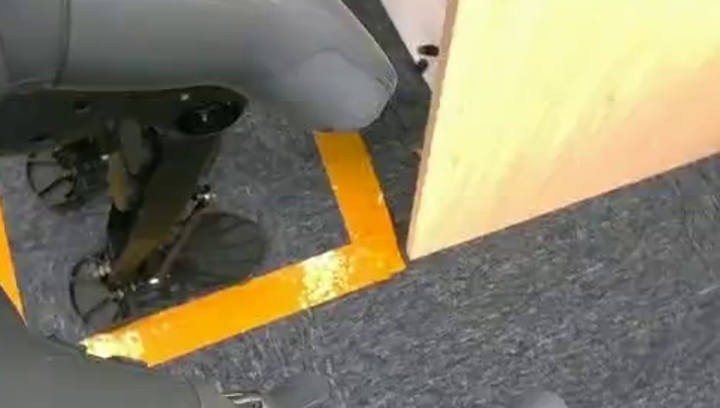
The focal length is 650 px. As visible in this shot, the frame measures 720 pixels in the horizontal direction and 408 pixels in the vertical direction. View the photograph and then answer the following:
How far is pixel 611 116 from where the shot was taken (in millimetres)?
655

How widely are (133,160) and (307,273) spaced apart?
0.321m

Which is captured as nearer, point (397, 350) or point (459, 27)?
point (459, 27)

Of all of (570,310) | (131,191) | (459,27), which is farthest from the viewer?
(570,310)

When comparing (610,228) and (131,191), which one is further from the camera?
(610,228)

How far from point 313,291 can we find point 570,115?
383mm

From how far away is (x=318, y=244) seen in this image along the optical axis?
0.846 meters

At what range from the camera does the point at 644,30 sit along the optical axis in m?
0.522

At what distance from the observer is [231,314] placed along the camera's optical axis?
2.631 ft

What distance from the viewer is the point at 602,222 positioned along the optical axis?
874 millimetres

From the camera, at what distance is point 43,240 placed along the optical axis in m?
0.848

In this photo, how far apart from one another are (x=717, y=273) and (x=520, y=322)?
11.53 inches

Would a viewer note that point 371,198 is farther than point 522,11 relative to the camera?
Yes

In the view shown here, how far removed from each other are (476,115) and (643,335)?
1.470 ft

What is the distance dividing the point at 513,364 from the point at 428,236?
19.5 cm

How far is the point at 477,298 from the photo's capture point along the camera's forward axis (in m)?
0.821

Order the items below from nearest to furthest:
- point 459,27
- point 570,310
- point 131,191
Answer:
1. point 459,27
2. point 131,191
3. point 570,310

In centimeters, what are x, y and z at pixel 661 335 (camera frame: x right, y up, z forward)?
(39.3, -17.2, 80.8)

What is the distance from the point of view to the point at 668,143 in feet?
2.623

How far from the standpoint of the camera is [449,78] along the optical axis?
1.571 ft

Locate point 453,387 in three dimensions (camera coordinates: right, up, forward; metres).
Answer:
(0.115, -0.226, 0.771)

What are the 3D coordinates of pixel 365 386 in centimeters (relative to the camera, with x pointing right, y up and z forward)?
(0.8, -22.2, 77.0)

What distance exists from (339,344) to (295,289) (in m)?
0.090
